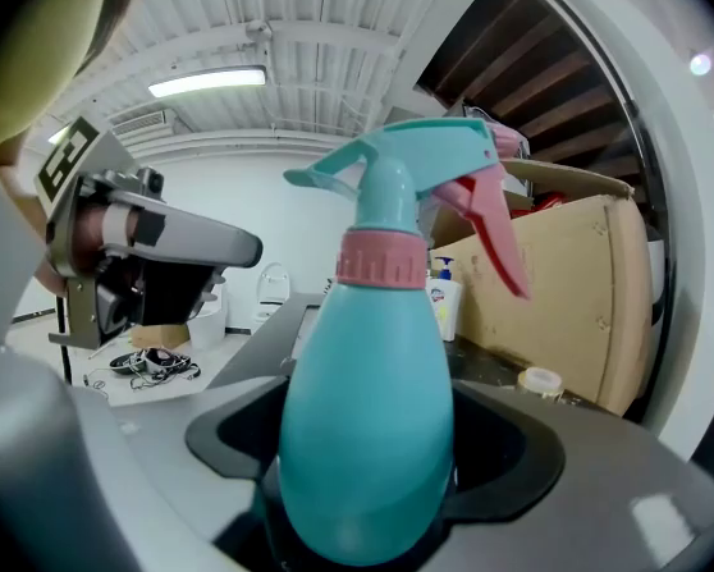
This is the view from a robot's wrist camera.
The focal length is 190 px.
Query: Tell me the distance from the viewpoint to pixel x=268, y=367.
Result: 0.26 m.
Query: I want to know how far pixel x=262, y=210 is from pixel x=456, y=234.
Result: 2.42 m.
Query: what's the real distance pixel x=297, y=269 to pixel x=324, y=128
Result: 1.88 m.
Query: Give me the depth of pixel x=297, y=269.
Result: 2.40 m.
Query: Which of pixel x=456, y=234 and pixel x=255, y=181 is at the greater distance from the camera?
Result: Pixel x=255, y=181.
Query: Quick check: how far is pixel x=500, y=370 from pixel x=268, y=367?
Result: 0.39 m.
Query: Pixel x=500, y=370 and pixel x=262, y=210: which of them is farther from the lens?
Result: Pixel x=262, y=210.
